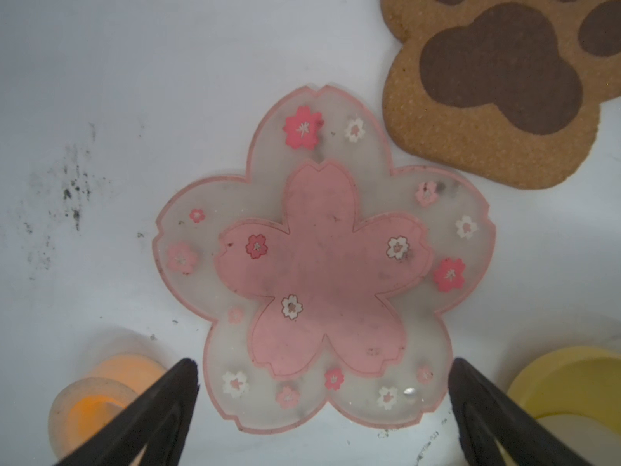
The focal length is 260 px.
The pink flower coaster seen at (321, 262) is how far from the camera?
0.125 m
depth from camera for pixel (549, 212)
0.114 m
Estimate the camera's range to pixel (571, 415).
0.119 m
